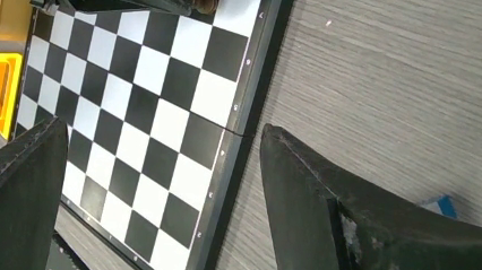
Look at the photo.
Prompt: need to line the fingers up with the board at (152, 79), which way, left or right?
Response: Left, no doubt.

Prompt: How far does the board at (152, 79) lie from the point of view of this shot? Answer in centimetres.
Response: Estimated at 38.2 centimeters.

